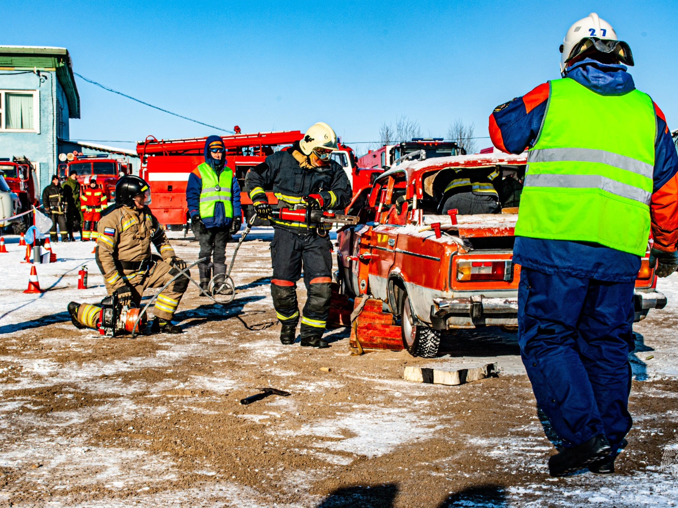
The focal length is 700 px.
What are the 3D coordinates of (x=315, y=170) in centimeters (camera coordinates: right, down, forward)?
(-23, -80, 664)

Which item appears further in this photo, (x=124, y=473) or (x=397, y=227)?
(x=397, y=227)

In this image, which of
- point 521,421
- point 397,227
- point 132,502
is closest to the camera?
point 132,502

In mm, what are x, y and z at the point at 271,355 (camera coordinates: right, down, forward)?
(-582, 875, 5987)

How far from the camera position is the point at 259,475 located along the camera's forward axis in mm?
3259

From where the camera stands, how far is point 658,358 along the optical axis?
18.6ft

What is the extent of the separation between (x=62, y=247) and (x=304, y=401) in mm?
14316

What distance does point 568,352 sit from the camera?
10.2 ft

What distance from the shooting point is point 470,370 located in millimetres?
4968

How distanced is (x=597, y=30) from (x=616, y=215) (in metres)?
0.87

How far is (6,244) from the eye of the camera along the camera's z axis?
18231 mm

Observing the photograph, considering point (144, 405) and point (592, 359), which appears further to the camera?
point (144, 405)

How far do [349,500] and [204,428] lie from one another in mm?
1311

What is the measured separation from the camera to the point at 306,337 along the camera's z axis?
20.9 feet

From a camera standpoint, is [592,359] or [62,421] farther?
[62,421]

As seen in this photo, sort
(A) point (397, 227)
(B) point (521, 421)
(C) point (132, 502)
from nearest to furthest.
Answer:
(C) point (132, 502) → (B) point (521, 421) → (A) point (397, 227)

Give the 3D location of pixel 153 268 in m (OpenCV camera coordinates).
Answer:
(-1.87, 0.15, 7.04)

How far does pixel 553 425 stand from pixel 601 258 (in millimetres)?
785

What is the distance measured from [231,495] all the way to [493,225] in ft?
9.99

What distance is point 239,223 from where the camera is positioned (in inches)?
413

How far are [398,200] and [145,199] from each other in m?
2.48

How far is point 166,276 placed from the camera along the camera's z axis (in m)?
6.96

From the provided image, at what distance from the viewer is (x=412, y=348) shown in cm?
582
